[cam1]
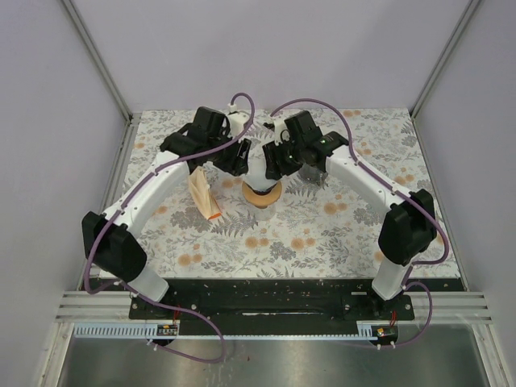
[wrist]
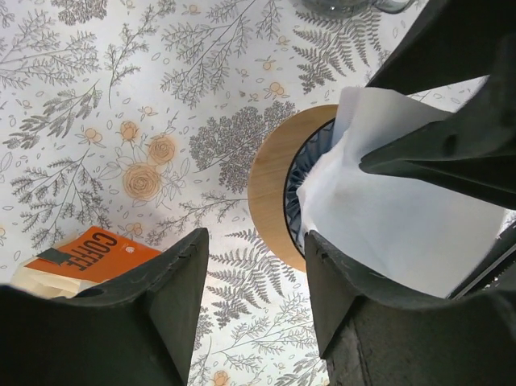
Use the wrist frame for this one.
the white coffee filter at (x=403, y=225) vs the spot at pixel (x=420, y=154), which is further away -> The white coffee filter at (x=403, y=225) is the farther one.
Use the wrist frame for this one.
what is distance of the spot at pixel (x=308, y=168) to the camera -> 0.205 meters from the camera.
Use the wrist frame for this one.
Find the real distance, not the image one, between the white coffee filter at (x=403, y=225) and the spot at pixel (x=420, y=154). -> It's about 0.077 meters.
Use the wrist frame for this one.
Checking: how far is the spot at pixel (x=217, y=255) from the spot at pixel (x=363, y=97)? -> My estimate is 0.250 meters.
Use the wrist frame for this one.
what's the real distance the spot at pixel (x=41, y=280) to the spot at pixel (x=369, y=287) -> I'd say 0.238 meters.
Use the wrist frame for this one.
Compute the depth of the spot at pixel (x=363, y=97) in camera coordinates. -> It's roughly 0.162 meters from the lens.
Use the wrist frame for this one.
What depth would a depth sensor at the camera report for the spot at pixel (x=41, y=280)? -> Depth: 0.224 meters.
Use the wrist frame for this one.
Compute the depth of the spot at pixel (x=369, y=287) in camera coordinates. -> Maybe 0.080 meters.
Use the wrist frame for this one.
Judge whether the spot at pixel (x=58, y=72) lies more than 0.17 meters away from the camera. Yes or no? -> Yes.
